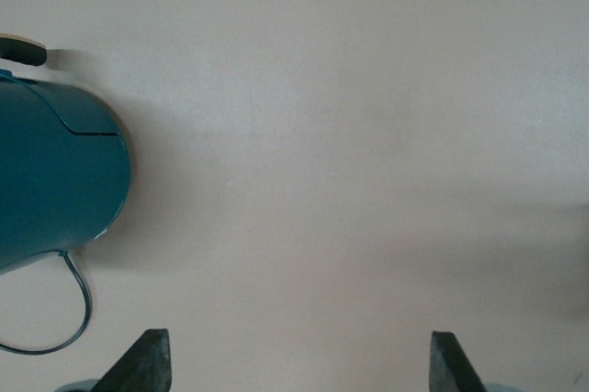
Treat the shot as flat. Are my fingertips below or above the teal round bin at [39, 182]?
Below.
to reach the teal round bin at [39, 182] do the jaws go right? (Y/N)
N.
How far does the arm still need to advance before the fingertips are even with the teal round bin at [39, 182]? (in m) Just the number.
0.246
